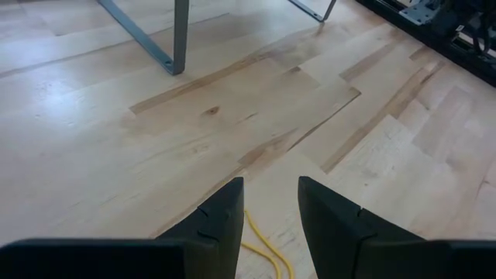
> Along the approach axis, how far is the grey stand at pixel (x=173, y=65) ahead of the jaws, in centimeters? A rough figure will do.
Close to 19 centimeters.
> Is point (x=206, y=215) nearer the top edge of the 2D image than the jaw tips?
No.
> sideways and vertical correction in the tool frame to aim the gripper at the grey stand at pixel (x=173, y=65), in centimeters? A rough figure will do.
You'd move 9 centimeters left and 4 centimeters up.
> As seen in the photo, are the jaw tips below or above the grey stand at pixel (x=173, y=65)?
The jaw tips appear below the grey stand at pixel (x=173, y=65) in the photo.
